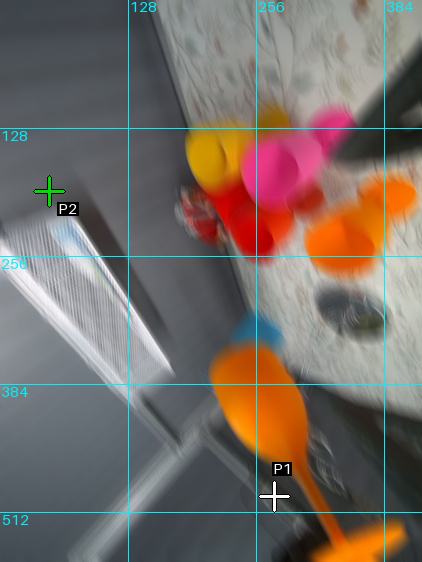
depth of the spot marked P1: 63.9 cm
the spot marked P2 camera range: 43.0 cm
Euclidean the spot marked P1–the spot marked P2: 89.6 cm
